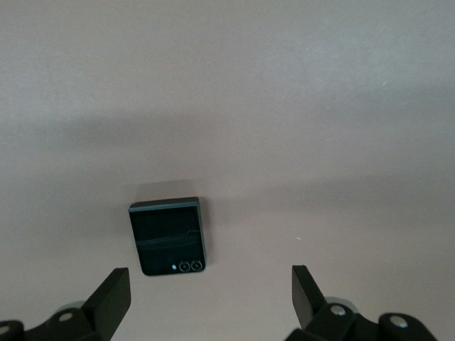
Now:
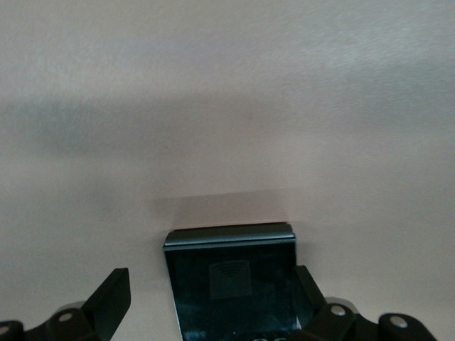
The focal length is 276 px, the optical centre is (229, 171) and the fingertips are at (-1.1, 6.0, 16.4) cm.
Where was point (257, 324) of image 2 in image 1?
[181, 254]
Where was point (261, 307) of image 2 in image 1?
[184, 244]
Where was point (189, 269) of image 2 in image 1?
[143, 223]
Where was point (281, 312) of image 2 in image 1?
[194, 246]
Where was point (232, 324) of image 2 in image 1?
[168, 254]
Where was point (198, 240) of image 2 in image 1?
[147, 206]
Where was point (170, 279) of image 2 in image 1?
[132, 229]
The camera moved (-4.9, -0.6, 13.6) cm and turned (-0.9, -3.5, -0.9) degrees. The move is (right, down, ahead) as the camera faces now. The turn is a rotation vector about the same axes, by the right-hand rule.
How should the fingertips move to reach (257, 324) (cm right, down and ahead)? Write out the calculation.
Match in image 1: (181, 254)
Lens distortion: small
With the camera's turn undone = (181, 254) rotated by (0.9, 3.5, 0.9) degrees = (197, 248)
Disparity in y = 248 - 324 = -76 px
Pixels from centre = 248 - 171 = 77 px
Depth = (focal length · move down - pixels from centre · move ahead) / disparity = (276 · (-0.6) - 77 · 13.6) / (-76) = (-165.6 - 1047.2) / (-76) = -1212.8 / (-76) = 16.0 cm
Right of the camera = (x - centre x) · depth / focal length = (257 - 229) · 16.0 / 276 = 1.6 cm
Down from the camera = (y - centre y) · depth / focal length = (324 - 171) · 16.0 / 276 = 8.9 cm
From the fingertips = (right, down, depth) - fingertips = (1.6, 8.9, 16.0) - (-1.1, 6.0, 16.4) = (2.7, 2.9, -0.4) cm
Between the fingers? no
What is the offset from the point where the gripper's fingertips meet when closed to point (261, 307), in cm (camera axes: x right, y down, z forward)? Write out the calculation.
Match in image 1: (184, 244)
Lens distortion: small
With the camera's turn undone = (184, 244) rotated by (0.9, 3.5, 0.9) degrees = (200, 238)
Disparity in y = 238 - 307 = -69 px
Pixels from centre = 238 - 171 = 67 px
Depth = (focal length · move down - pixels from centre · move ahead) / disparity = (276 · (-0.6) - 67 · 13.6) / (-69) = (-165.6 - 911.2) / (-69) = -1076.8 / (-69) = 15.6 cm
Right of the camera = (x - centre x) · depth / focal length = (261 - 229) · 15.6 / 276 = 1.8 cm
Down from the camera = (y - centre y) · depth / focal length = (307 - 171) · 15.6 / 276 = 7.7 cm
From the fingertips = (right, down, depth) - fingertips = (1.8, 7.7, 15.6) - (-1.1, 6.0, 16.4) = (2.9, 1.7, -0.8) cm
Between the fingers? maybe
